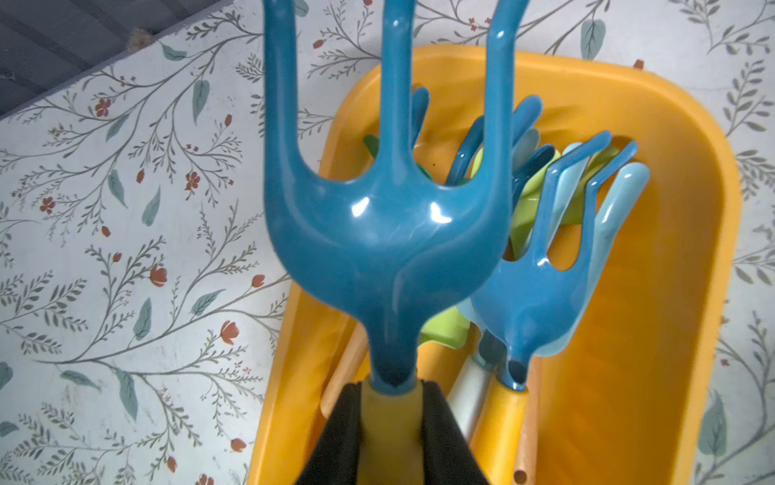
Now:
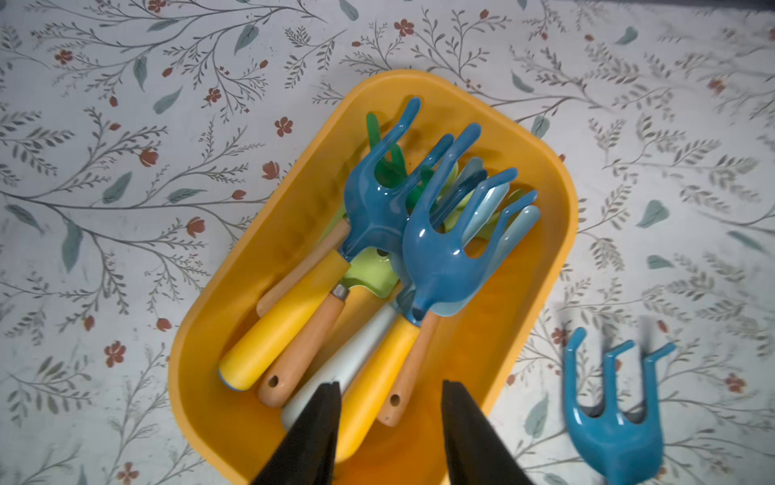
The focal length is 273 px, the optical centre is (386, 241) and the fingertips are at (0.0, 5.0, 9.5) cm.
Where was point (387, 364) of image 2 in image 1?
[498, 449]
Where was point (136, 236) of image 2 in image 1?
[178, 362]
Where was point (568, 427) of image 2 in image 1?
[766, 429]
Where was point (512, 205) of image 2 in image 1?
[601, 172]
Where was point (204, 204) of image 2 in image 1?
[228, 305]
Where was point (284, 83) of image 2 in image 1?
[257, 132]
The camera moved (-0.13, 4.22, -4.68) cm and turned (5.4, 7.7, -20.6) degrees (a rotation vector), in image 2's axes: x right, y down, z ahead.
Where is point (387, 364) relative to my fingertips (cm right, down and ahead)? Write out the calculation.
In image 1: (498, 449)
Lens distortion: small
Without the rotation = (498, 449) rotated by (-5.4, -7.7, 20.6) degrees = (378, 508)
Shift in y = 508 - 364 = 144 px
Pixels from centre = 508 - 241 = 267 px
Depth = (focal length × move down - pixels from centre × move ahead) / shift = (273 × 4.22 - 267 × (-4.68)) / 144 = (1152.06 - (-1249.56)) / 144 = 2401.62 / 144 = 16.7 cm
Right of the camera ≈ 0.1 cm
Down from the camera ≈ 7.0 cm
From the fingertips = (right, down, depth) - fingertips = (0.1, 7.0, 16.7) - (0.0, 5.0, 9.5) = (0.1, 2.0, 7.2) cm
Would the fingertips close on that exact spot? no
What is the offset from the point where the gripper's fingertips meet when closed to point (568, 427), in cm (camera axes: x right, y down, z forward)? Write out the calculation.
In image 1: (766, 429)
Lens distortion: small
Without the rotation = (766, 429) rotated by (-5.4, -7.7, 20.6) degrees = (618, 550)
Shift in y = 550 - 427 = 123 px
Pixels from centre = 550 - 241 = 309 px
Depth = (focal length × move down - pixels from centre × move ahead) / shift = (273 × 4.22 - 309 × (-4.68)) / 123 = (1152.06 - (-1446.12)) / 123 = 2598.18 / 123 = 21.1 cm
Right of the camera ≈ 14.2 cm
Down from the camera ≈ 13.5 cm
From the fingertips = (right, down, depth) - fingertips = (14.2, 13.5, 21.1) - (0.0, 5.0, 9.5) = (14.2, 8.5, 11.6) cm
Would the fingertips close on that exact spot? no
